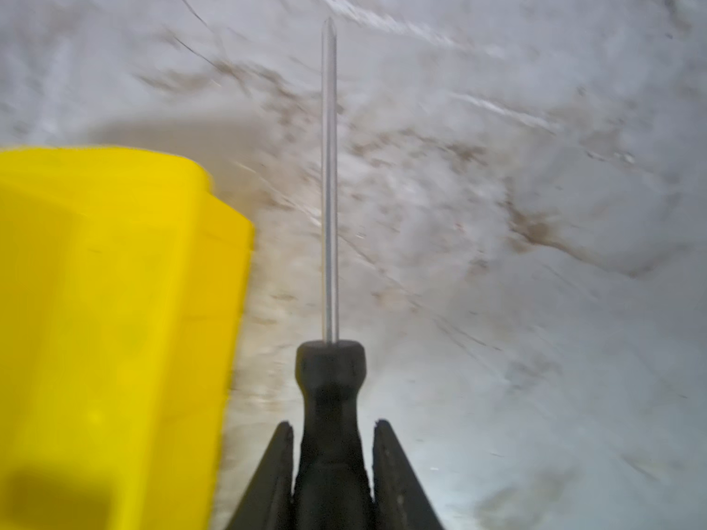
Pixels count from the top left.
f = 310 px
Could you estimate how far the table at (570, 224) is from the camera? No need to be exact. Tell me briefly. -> Its depth is about 7 inches.
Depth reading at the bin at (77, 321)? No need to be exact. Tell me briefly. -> About 9 inches.
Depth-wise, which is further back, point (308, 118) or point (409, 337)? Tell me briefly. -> Farther: point (308, 118)
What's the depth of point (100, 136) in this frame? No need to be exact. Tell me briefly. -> Around 10 inches.
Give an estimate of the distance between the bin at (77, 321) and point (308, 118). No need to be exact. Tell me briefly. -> They're about 9 inches apart.
